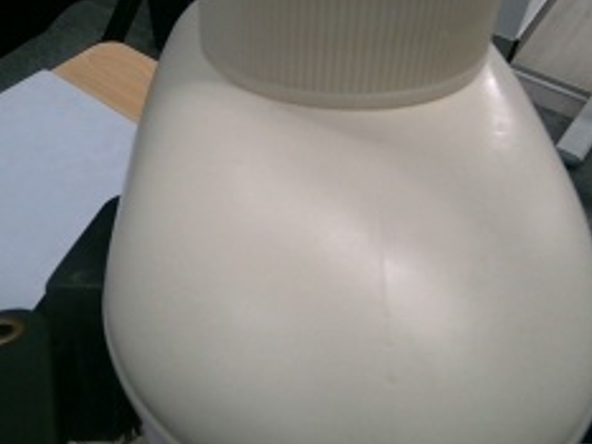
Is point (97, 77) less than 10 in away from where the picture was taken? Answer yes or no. no
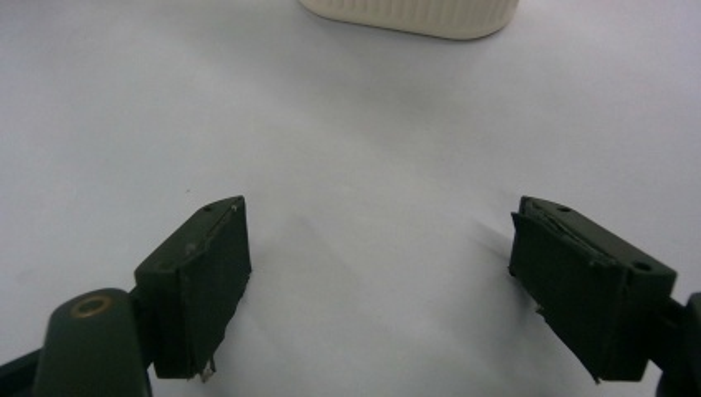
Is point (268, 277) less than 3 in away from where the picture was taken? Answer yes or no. no
